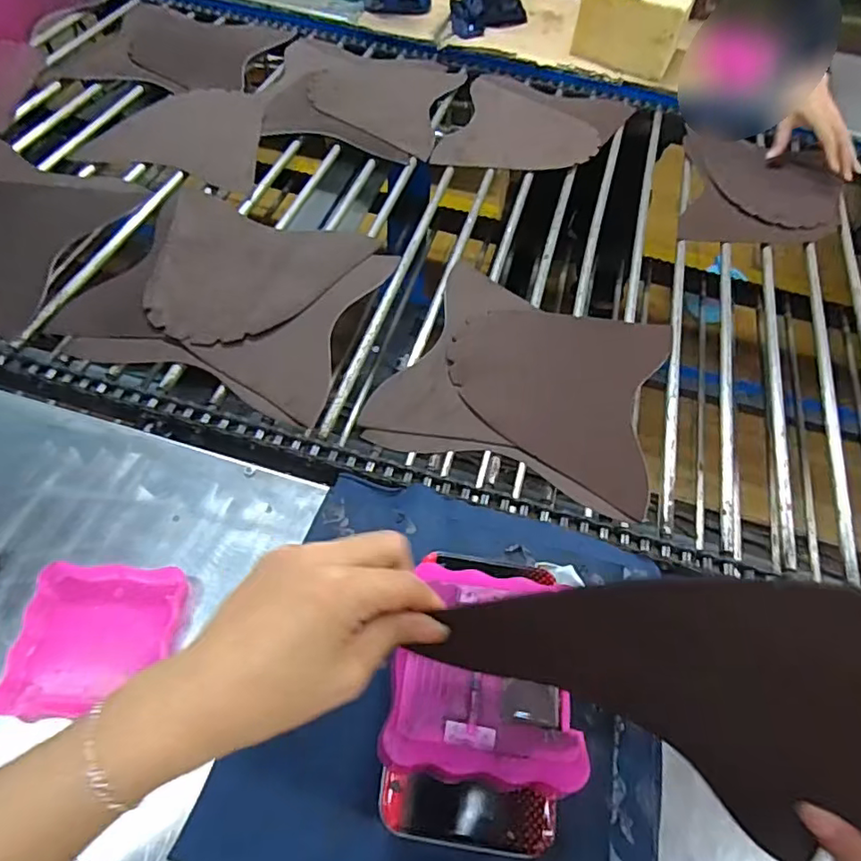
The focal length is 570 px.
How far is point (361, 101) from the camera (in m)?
0.92
